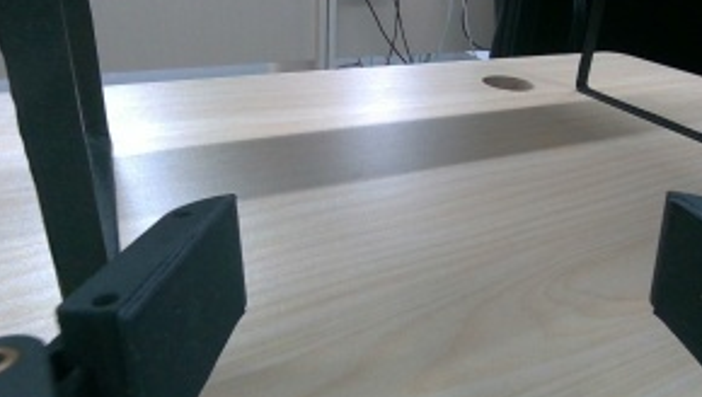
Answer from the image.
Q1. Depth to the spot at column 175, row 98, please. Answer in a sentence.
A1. In camera coordinates, the spot at column 175, row 98 has a depth of 16.6 in.

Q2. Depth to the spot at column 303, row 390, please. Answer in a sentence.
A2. In camera coordinates, the spot at column 303, row 390 has a depth of 6.8 in.

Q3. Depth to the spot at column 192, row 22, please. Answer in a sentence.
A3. In camera coordinates, the spot at column 192, row 22 has a depth of 54.1 in.

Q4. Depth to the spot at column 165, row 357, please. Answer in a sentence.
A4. In camera coordinates, the spot at column 165, row 357 has a depth of 2.8 in.

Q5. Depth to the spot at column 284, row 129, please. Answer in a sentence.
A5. In camera coordinates, the spot at column 284, row 129 has a depth of 14.8 in.

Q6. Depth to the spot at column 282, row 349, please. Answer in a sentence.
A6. In camera coordinates, the spot at column 282, row 349 has a depth of 7.5 in.

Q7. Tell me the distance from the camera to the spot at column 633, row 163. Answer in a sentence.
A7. The depth of the spot at column 633, row 163 is 13.9 in.

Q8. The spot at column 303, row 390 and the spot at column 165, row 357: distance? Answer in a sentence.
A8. Measured point to point, the spot at column 303, row 390 and the spot at column 165, row 357 are 4.4 in apart.

